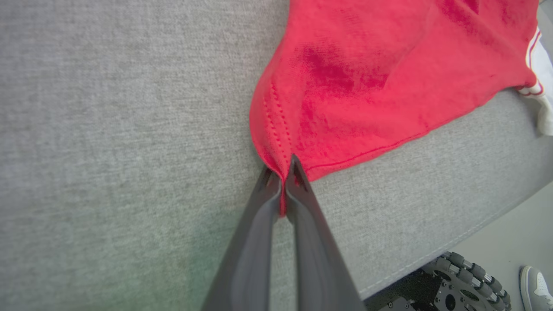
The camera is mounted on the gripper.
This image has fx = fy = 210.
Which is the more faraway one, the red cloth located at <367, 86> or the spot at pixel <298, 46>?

the red cloth located at <367, 86>

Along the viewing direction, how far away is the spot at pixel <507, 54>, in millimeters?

180 millimeters

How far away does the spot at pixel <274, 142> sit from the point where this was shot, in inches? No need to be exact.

4 inches

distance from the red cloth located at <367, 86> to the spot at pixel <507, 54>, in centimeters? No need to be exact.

18 centimeters

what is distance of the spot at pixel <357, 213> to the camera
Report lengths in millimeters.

111 millimeters

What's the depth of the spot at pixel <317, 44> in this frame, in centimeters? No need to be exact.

10 centimeters

